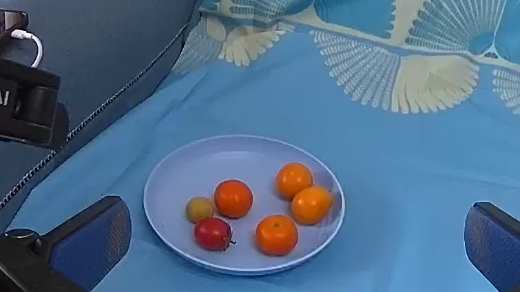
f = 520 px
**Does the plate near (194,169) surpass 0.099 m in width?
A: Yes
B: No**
A

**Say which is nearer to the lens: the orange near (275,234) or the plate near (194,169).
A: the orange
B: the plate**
A

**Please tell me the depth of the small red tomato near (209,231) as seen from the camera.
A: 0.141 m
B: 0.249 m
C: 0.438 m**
C

